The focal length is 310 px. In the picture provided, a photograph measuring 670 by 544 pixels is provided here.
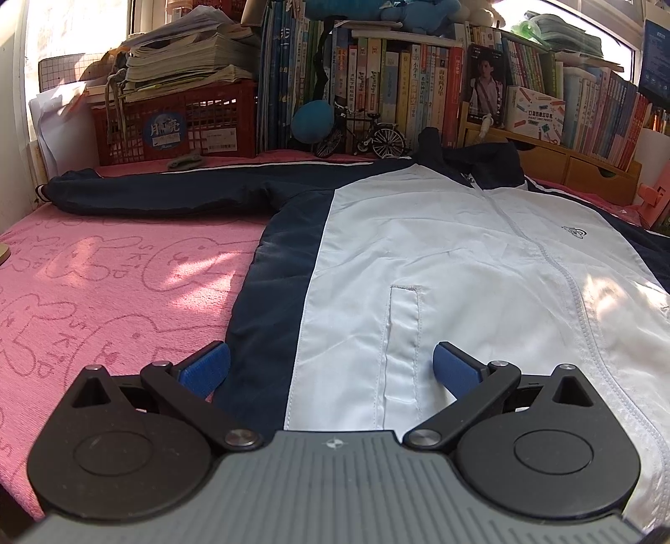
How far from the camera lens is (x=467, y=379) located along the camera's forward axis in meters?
0.10

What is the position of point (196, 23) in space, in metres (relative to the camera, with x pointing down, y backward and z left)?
(-0.397, -0.345, 0.221)

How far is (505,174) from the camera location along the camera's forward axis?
1.356 ft

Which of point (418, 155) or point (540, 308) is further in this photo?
point (418, 155)

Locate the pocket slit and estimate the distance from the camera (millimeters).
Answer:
(404, 318), 158 millimeters

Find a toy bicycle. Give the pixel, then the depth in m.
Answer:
[364,134], 0.511 m

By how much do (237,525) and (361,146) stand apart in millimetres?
540

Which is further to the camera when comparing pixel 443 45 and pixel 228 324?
pixel 443 45

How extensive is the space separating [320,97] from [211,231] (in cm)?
33.0

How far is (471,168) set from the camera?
455 mm

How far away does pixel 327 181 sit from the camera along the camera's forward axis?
0.34 m

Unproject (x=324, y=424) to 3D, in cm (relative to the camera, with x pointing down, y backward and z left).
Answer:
(5.4, -10.1, 0.3)

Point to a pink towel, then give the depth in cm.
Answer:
(105, 285), 19.2 cm

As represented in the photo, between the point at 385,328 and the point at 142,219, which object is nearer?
the point at 385,328

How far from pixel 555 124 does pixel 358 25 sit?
40.8 centimetres

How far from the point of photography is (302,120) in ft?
1.51

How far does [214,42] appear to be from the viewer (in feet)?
1.17

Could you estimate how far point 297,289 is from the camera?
0.17 meters

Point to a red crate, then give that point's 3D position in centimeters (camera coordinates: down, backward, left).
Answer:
(176,126), at (-26.6, -47.7, 28.9)

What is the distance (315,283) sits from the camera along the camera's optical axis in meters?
0.18

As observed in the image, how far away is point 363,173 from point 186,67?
0.34 m
